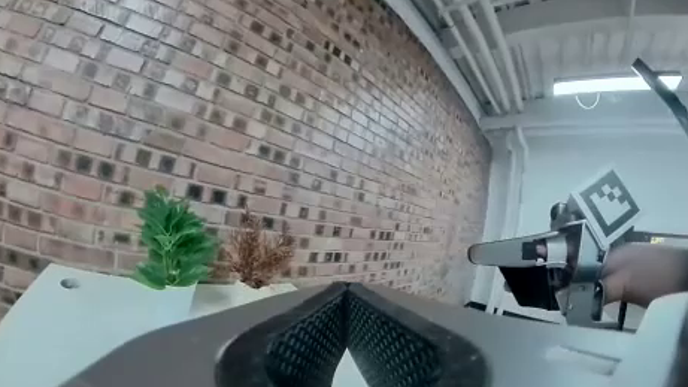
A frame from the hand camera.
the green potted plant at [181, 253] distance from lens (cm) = 42.3
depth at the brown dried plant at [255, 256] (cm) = 53.2
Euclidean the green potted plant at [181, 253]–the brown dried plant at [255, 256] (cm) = 17.8
